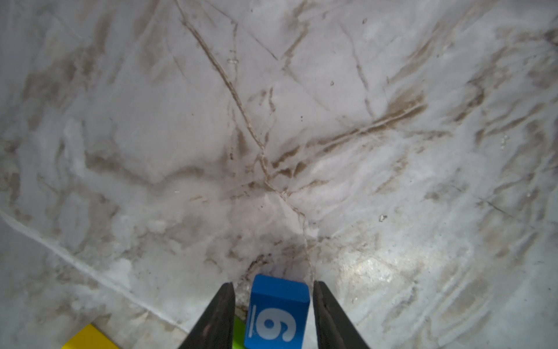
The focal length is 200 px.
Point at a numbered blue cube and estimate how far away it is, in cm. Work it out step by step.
Location: (280, 298)
Edge pixels: (248, 310), (306, 320)
Apparent size = √((306 - 248)² + (320 - 310)²) = 59 px
True size ≈ 2.9 cm
Distance = focal length × true size / apparent size = 200 × 2.9 / 59 = 9.8 cm
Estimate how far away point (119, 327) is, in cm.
12.5
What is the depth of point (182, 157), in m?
0.108
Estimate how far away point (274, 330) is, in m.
0.100
